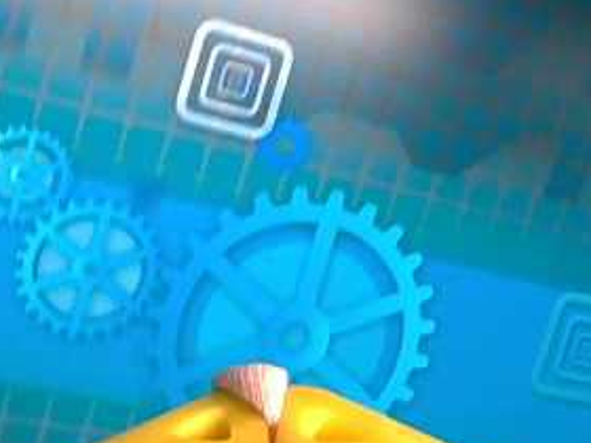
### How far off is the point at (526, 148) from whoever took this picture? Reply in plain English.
The z-distance from the camera to the point at (526, 148) is 81.8 centimetres.

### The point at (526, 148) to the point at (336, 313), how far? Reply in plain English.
The segment joining the point at (526, 148) and the point at (336, 313) has a length of 24.7 centimetres.

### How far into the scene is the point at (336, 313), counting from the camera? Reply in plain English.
From the lens, the point at (336, 313) is about 79.9 centimetres away.

